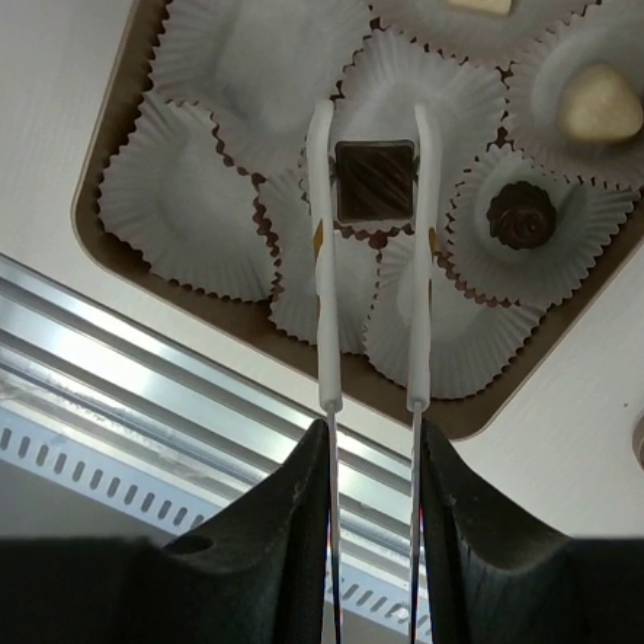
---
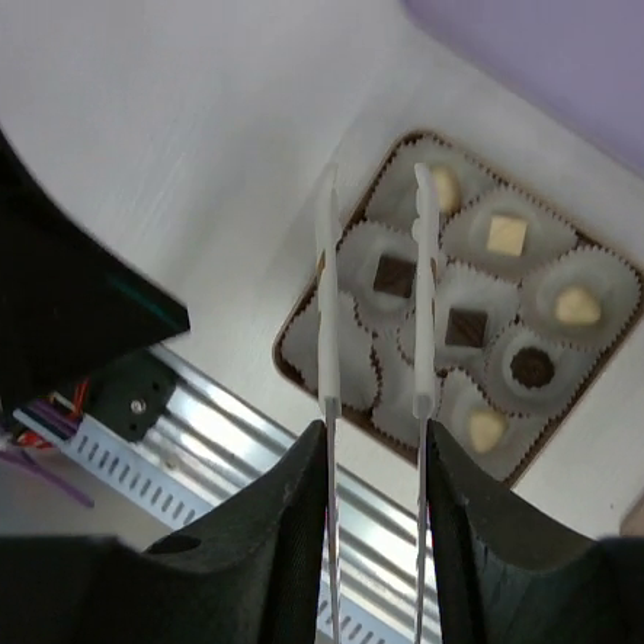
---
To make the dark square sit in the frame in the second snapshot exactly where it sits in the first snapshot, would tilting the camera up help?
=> no
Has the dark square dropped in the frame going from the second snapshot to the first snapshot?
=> no
